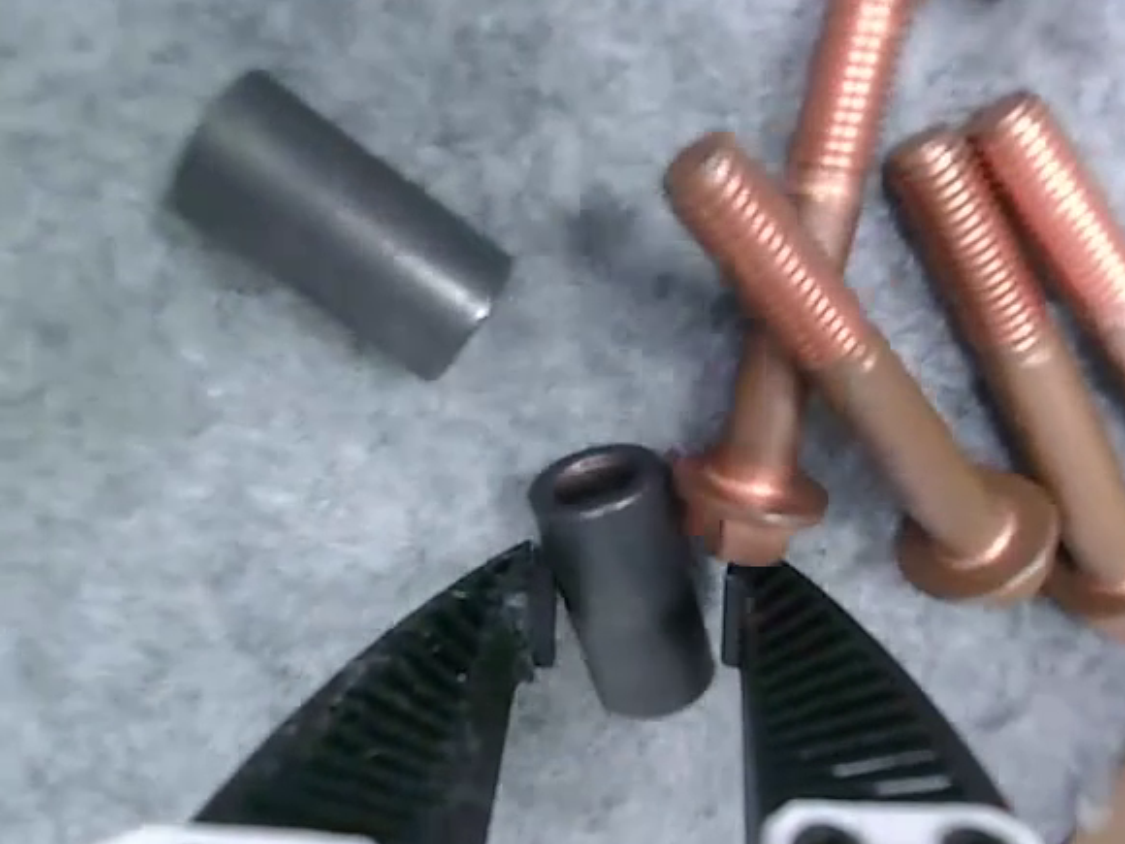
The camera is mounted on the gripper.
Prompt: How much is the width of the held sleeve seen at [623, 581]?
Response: 0.021 m

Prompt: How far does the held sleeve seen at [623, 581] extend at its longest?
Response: 0.043 m

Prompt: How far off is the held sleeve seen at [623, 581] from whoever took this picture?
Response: 0.123 m

